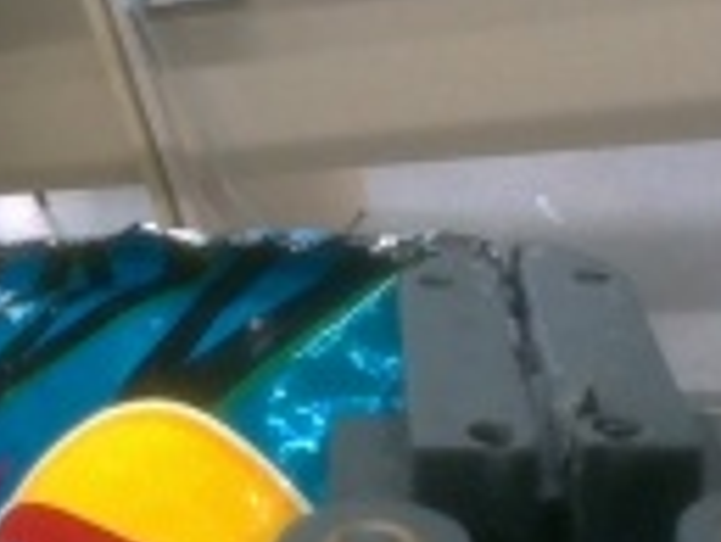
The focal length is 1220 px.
- the surface at (41, 36) depth (from camera): 1.6 metres
- far object the surface at (544, 276) vs the surface at (421, 125): the surface at (421, 125)
- less depth (the surface at (477, 511) vs the surface at (120, 516)): the surface at (477, 511)
- the surface at (617, 187) z-depth: 2.1 metres
- the surface at (220, 69) camera depth: 1.6 metres
- 3D distance between the surface at (120, 516) and the surface at (617, 187): 2.1 metres
